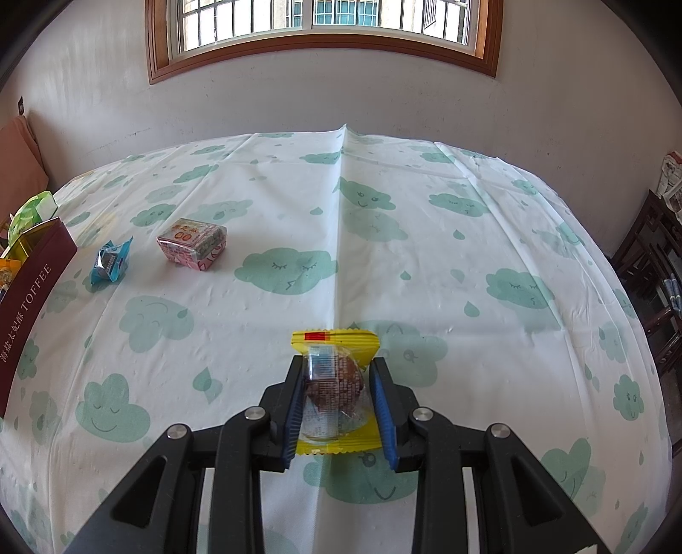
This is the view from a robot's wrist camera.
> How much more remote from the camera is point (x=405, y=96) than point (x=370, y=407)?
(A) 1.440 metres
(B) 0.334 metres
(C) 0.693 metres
(C) 0.693 metres
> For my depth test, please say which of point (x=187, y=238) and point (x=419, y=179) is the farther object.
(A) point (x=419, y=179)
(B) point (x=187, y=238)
(A) point (x=419, y=179)
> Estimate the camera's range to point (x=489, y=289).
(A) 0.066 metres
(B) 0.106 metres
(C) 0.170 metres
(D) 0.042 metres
(C) 0.170 metres
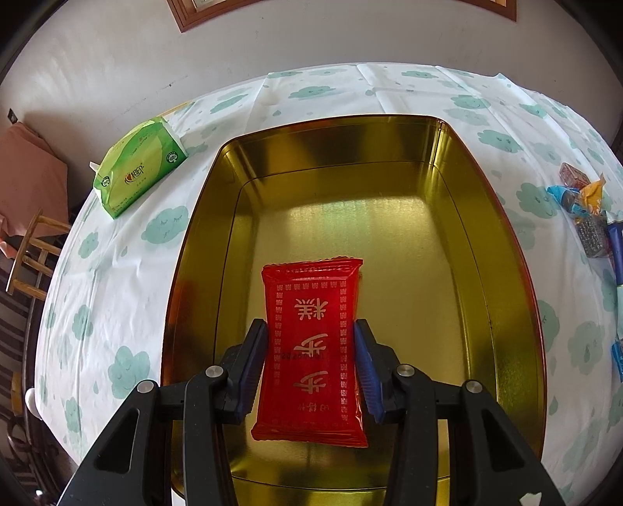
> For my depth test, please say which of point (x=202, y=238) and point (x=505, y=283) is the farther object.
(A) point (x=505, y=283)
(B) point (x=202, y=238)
(B) point (x=202, y=238)
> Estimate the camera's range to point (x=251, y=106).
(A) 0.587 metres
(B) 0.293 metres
(B) 0.293 metres
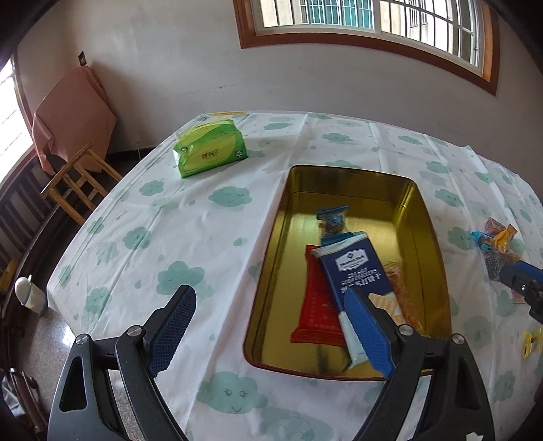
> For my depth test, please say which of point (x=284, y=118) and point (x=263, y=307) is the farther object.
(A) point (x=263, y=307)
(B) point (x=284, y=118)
(B) point (x=284, y=118)
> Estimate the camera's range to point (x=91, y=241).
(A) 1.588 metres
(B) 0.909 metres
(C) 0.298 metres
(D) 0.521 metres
(C) 0.298 metres
